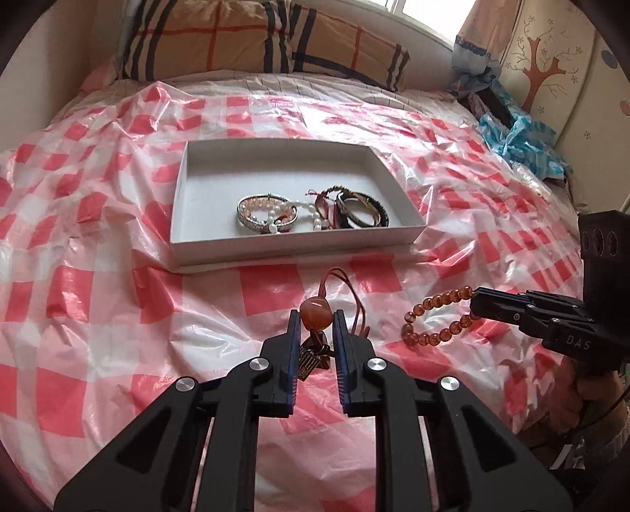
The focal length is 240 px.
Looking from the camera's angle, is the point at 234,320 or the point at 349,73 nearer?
the point at 234,320

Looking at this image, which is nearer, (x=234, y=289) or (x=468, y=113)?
(x=234, y=289)

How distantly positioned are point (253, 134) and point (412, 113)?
1.918 feet

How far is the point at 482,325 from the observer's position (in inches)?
8.78

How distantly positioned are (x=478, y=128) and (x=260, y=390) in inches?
52.83

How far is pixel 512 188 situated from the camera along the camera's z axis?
501 millimetres

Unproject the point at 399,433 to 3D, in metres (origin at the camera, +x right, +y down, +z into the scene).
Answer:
(0.023, 0.046, 0.048)

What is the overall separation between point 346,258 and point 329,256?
0.019 m

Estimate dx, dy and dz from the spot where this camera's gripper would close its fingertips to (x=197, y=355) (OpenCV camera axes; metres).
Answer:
(-0.085, 0.038, 0.024)

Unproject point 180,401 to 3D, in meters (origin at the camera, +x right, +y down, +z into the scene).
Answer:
(-0.041, 0.045, 0.057)

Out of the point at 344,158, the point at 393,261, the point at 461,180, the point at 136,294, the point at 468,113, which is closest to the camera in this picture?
the point at 136,294

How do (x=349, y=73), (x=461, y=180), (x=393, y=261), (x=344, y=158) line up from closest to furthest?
(x=393, y=261) < (x=344, y=158) < (x=461, y=180) < (x=349, y=73)

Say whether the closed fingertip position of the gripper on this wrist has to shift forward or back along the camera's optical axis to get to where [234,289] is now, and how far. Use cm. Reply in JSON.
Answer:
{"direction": "forward", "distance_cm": 7.7}

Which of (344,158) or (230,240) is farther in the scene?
(344,158)

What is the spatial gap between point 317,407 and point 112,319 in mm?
190

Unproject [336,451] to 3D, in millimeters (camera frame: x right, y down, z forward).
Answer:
(14, 120, 115)

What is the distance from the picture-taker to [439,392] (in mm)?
63

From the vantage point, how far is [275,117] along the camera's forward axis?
475mm

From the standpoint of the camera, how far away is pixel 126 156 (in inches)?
10.26

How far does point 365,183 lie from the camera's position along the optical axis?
0.360 meters

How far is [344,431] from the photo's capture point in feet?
0.421

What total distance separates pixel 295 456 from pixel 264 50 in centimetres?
98.4

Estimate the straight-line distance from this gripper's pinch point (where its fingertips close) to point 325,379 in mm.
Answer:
70

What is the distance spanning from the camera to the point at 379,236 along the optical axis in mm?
267

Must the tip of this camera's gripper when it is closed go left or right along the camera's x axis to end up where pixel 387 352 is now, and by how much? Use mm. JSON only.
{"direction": "right", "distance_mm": 65}

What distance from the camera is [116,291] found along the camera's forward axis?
172 millimetres

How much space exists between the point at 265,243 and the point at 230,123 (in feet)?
1.196
